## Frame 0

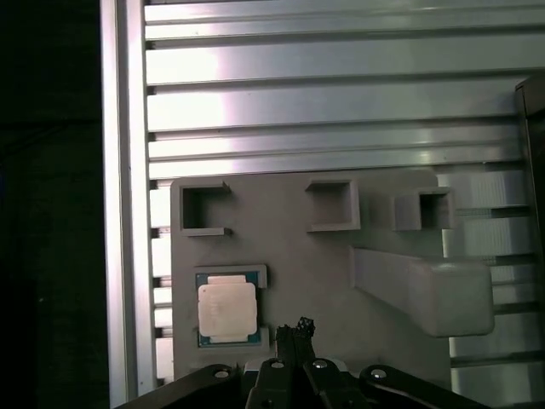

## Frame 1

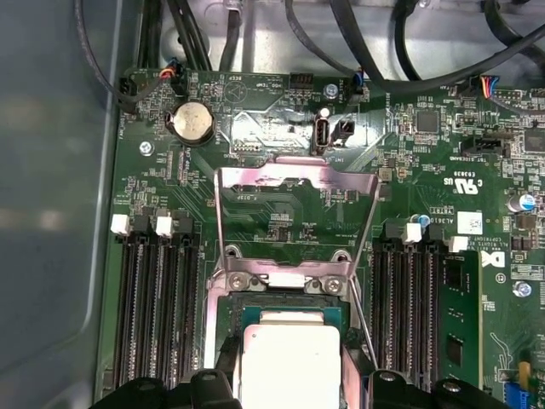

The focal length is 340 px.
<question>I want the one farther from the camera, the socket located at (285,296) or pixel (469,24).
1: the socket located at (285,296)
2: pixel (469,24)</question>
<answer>2</answer>
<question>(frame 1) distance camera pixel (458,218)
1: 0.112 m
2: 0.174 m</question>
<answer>2</answer>
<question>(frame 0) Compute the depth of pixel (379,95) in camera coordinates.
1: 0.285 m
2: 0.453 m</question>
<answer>1</answer>
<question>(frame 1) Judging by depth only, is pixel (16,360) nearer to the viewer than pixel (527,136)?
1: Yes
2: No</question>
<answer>1</answer>
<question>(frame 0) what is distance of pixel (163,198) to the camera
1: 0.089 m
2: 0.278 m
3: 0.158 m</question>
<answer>2</answer>
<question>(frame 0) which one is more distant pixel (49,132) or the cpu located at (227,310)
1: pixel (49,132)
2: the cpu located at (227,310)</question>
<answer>1</answer>
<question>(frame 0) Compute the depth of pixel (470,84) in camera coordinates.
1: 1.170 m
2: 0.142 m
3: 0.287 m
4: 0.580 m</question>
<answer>3</answer>
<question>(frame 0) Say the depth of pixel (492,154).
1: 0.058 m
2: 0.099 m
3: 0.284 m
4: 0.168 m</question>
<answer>3</answer>
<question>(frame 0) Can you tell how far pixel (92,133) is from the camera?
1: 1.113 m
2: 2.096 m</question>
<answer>1</answer>
